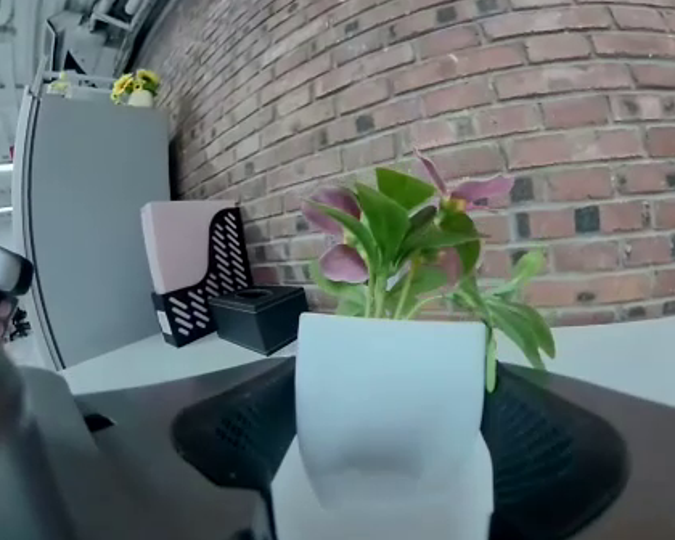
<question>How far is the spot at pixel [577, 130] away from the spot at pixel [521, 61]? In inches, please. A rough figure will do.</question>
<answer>The vector from the spot at pixel [577, 130] to the spot at pixel [521, 61] has a length of 6 inches.</answer>
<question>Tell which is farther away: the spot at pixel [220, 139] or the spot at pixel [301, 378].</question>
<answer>Of the spot at pixel [220, 139] and the spot at pixel [301, 378], the one with the larger depth is the spot at pixel [220, 139].</answer>
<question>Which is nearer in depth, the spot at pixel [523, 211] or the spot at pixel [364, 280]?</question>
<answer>Comparing the spot at pixel [523, 211] and the spot at pixel [364, 280], the smaller distance from the camera belongs to the spot at pixel [364, 280].</answer>
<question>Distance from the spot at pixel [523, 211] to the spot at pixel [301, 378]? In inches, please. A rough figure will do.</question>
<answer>The distance separating the spot at pixel [301, 378] and the spot at pixel [523, 211] is roughly 15 inches.</answer>
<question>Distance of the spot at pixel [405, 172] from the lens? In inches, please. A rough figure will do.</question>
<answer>The estimated depth of the spot at pixel [405, 172] from the camera is 16 inches.</answer>
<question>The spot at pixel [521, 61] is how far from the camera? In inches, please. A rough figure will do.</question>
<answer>The spot at pixel [521, 61] appears at a camera distance of 9 inches.</answer>
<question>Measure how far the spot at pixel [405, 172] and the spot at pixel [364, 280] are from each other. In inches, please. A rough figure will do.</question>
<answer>Measured in 3D, the distance from the spot at pixel [405, 172] to the spot at pixel [364, 280] is 14 inches.</answer>
